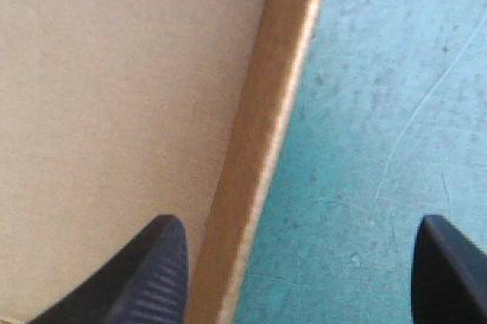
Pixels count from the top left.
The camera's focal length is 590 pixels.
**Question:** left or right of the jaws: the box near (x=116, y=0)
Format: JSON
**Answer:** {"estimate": "left"}

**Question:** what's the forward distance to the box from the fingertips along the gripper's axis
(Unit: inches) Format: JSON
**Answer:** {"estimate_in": 4.7}

